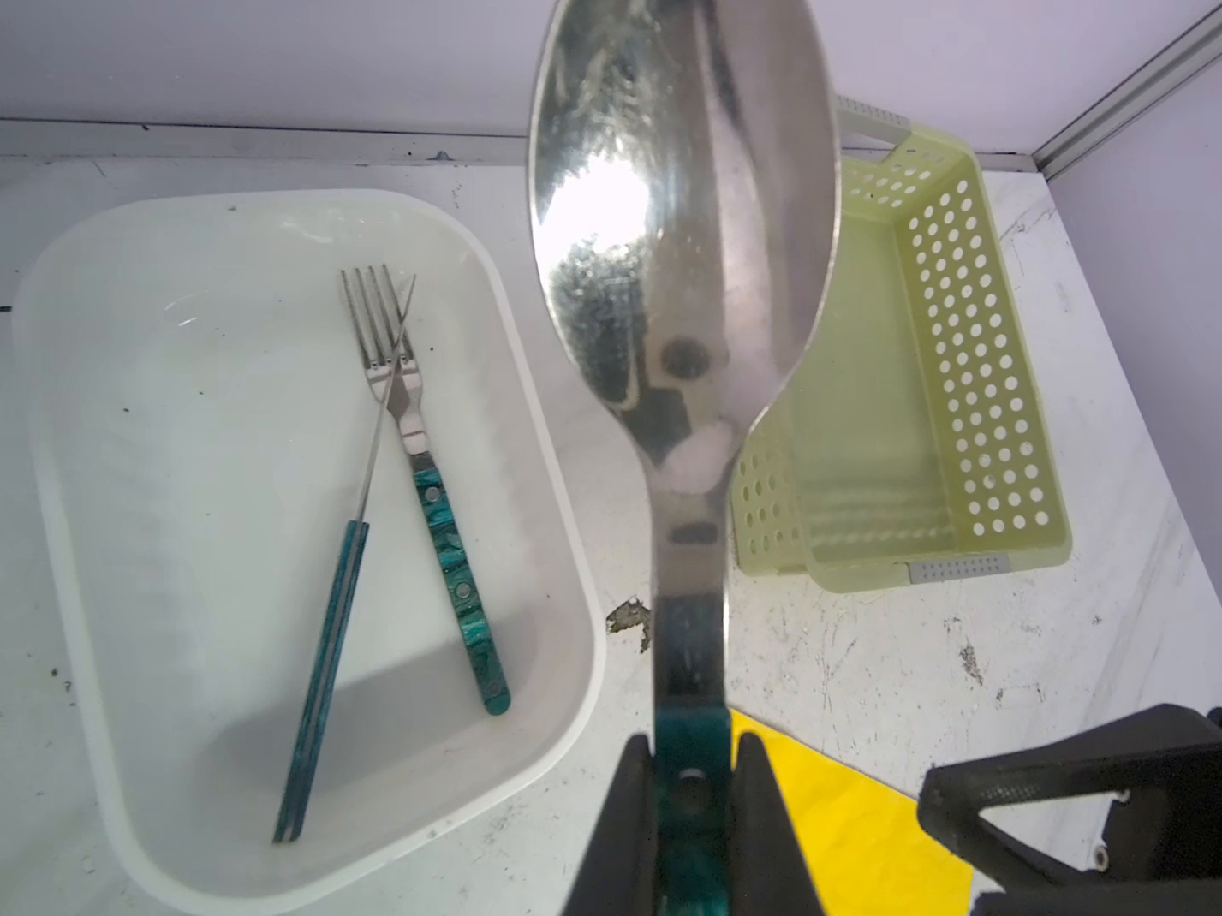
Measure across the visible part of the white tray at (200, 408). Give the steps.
Physical span: about 24.2 cm
Edges: (239, 195), (382, 863)
Span in the image = sqrt((382 - 239)^2 + (863 - 195)^2) = 683 px
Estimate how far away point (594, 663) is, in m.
0.245
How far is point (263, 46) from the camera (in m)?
0.286
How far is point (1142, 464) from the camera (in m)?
0.572
